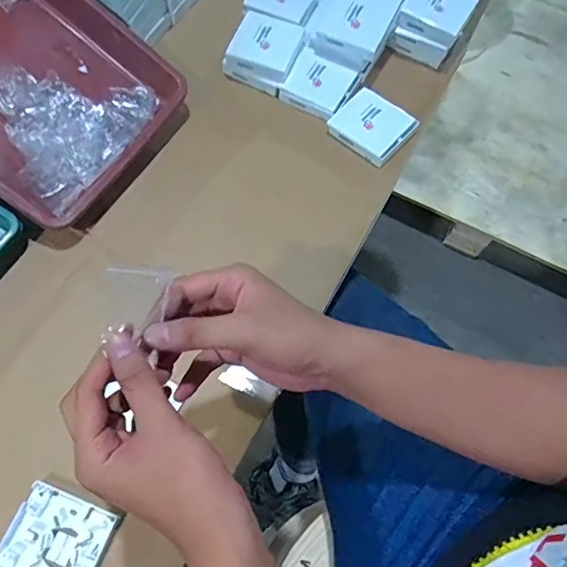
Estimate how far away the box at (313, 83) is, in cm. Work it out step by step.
Opposite edges: (292, 66), (349, 96)
True size ≈ 8.7 cm
Apparent size = √((349 − 292)² + (96 − 66)²) = 64 px
Focal length ≈ 510 px
Distance = focal length × true size / apparent size = 510 × 8.7 / 64 = 69.3 cm
